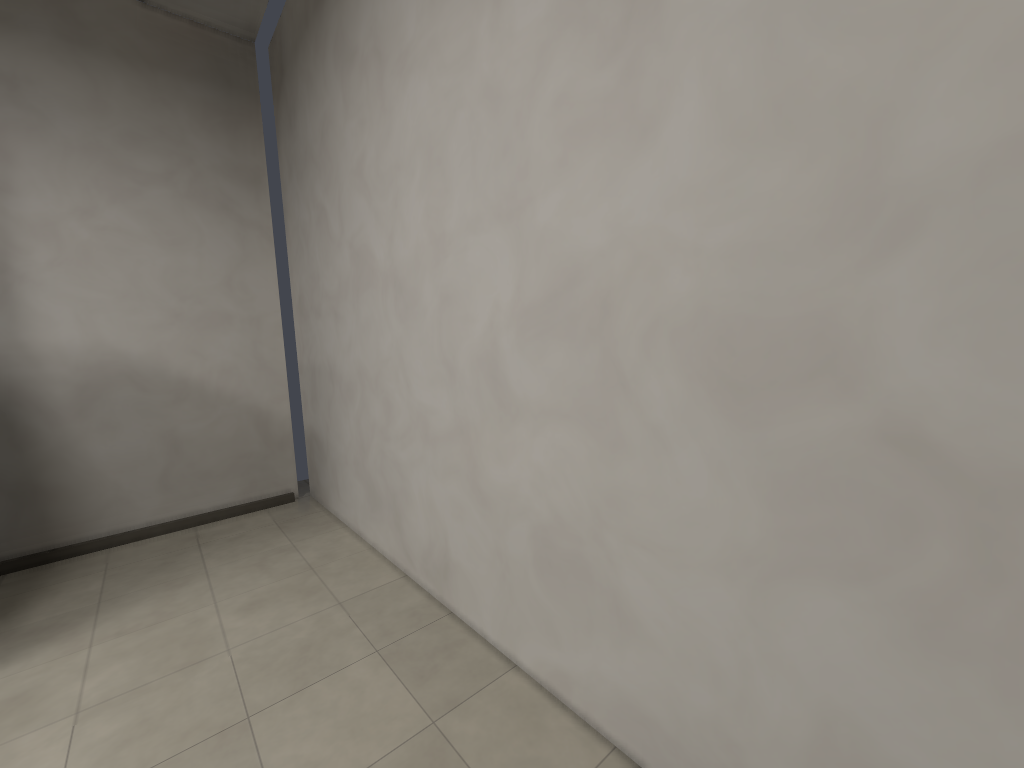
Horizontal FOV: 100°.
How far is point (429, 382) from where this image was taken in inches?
83.85

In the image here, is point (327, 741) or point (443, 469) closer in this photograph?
point (327, 741)

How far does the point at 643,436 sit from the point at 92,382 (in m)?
3.88

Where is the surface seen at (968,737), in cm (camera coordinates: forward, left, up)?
(76.9, -82.0, -63.5)

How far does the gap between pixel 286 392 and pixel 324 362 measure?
33.07 inches

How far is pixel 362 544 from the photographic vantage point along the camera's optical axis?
2994 millimetres

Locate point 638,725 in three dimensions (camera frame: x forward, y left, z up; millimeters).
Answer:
(1337, -395, -1067)

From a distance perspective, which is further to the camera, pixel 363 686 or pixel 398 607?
pixel 398 607

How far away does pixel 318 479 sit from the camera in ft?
12.52

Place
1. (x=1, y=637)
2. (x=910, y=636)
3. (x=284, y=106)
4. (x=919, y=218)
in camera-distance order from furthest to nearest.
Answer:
1. (x=284, y=106)
2. (x=1, y=637)
3. (x=910, y=636)
4. (x=919, y=218)

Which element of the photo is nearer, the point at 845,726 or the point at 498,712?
the point at 845,726

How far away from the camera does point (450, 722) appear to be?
154.1cm

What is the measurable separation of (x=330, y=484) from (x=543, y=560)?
254.5 centimetres

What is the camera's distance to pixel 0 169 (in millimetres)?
2772

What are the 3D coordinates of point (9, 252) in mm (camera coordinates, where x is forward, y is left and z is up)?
(2810, 3298, 863)

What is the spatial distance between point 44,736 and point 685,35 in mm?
3050

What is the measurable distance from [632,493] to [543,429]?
0.40 meters

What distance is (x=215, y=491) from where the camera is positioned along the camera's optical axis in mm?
3592

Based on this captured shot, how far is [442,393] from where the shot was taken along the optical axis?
6.709 feet

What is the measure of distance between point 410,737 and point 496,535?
28.78 inches

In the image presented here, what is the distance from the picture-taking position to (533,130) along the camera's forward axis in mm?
1432

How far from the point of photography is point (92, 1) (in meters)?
3.01

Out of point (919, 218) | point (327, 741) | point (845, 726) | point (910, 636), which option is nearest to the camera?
point (919, 218)
